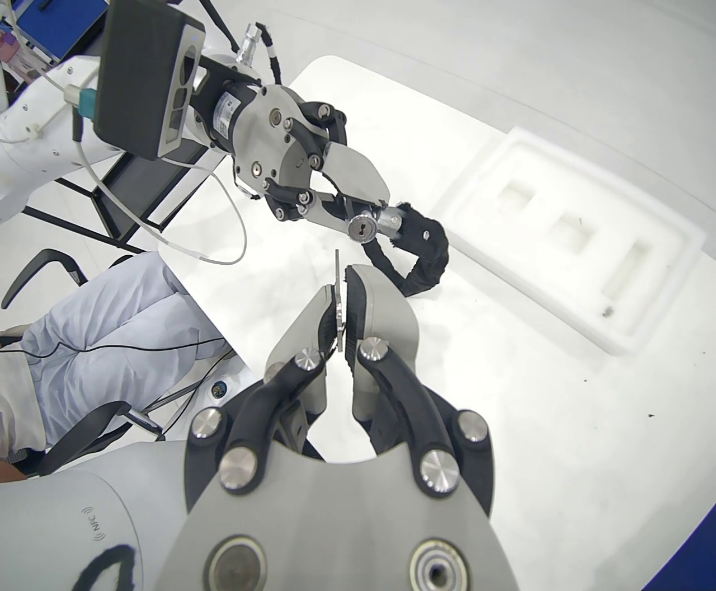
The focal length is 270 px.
Camera-to-spot at 452,395 range? I need it in centimetres.
38.4 cm.
What is the depth value of the spot at 267,426? I need it in centimetres.
6.5 cm.
how far away is the spot at 562,347 from the camera in this shot
I need it in centimetres.
36.2 cm.
Kindly provide the distance between the spot at 456,422 and the spot at 504,67. I need it in centimetres.
163.6 cm.
what's the real distance the spot at 244,327 to the spot at 267,426
I need it in centimetres.
46.4 cm.
